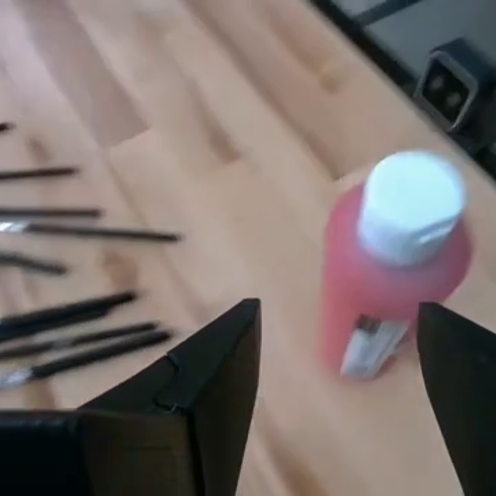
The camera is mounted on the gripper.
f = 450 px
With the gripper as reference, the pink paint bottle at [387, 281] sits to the right.
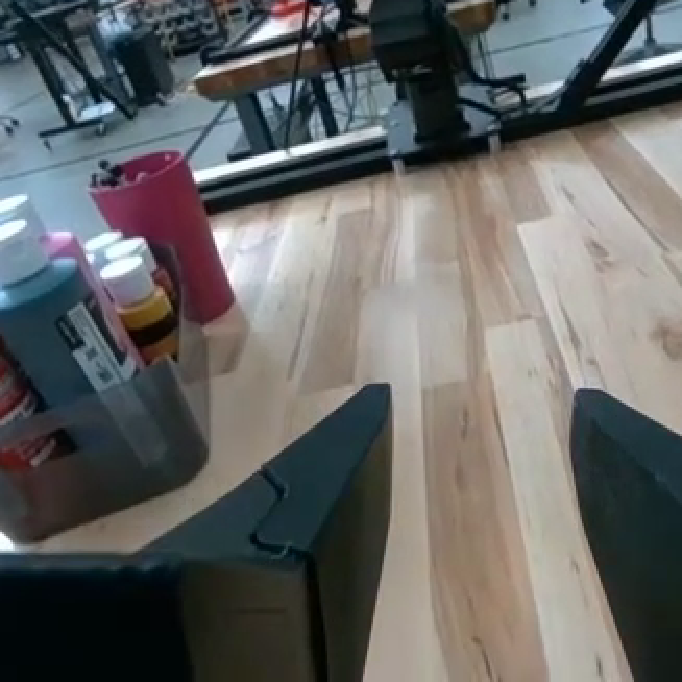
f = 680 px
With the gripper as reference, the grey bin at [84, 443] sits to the left.
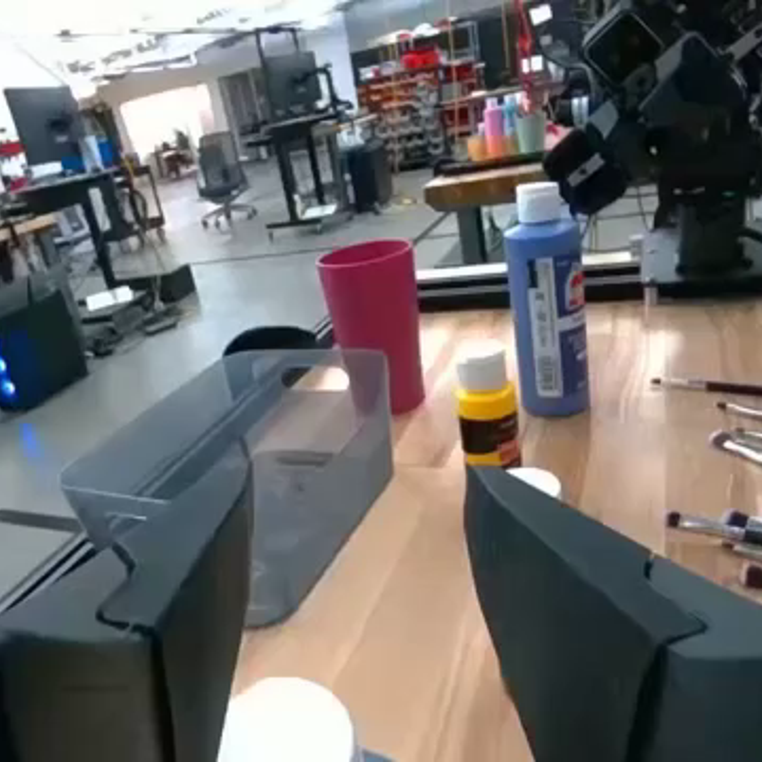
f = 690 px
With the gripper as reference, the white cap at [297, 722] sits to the left.
